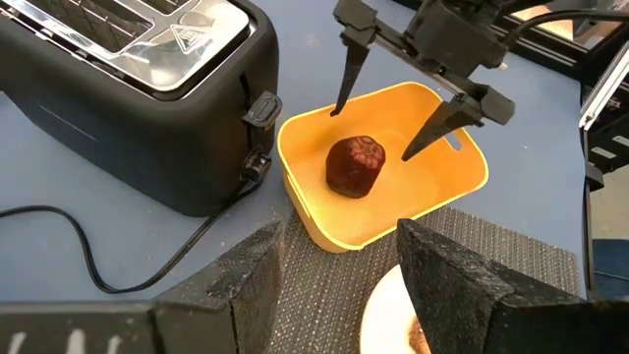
Q: If the toaster located at <141, 77> were picked up and set down at the round pale plate located at <389, 316>, which way would it have moved across the image: left or right?
A: right
Q: Down or up — which way should the gripper shift in the frame to retreat from the round pale plate located at <389, 316>?
A: up
Q: To get to the round pale plate located at <389, 316>, which way along the depth axis does the toaster located at <141, 77> move, closer to the camera or farther from it?
A: farther
Q: quick one: in the image, would the toaster located at <141, 77> go down or up to get to the round pale plate located at <389, 316>?
A: down
